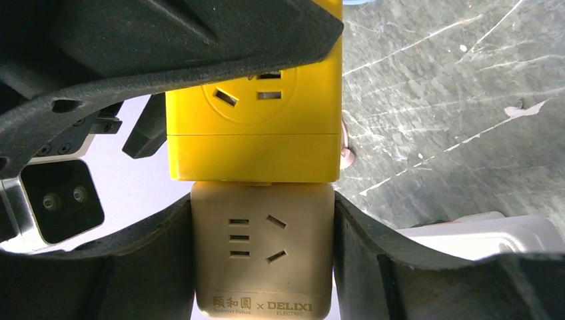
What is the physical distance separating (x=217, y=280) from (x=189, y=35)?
3.47 inches

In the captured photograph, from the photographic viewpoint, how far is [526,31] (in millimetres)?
242

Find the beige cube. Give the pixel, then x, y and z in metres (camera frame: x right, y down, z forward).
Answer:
[263, 267], at (-0.007, 0.040, 0.110)

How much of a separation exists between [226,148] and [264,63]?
0.114ft

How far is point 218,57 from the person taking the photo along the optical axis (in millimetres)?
81

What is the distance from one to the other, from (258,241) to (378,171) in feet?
1.312

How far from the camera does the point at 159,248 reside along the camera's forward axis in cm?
8.7

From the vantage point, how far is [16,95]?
81 mm

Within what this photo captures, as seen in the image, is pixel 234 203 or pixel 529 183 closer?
pixel 234 203

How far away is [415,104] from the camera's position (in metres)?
0.367

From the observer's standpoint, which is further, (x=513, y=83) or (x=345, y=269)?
(x=513, y=83)

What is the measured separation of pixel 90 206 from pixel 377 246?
0.538ft

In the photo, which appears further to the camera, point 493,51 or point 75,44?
point 493,51

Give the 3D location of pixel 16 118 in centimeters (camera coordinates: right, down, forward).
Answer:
(-7.2, -1.2, 7.7)

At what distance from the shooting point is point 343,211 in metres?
0.113

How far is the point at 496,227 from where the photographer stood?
0.153 metres

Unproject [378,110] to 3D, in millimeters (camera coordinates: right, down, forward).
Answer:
(145, -77, 432)

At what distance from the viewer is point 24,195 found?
0.438ft
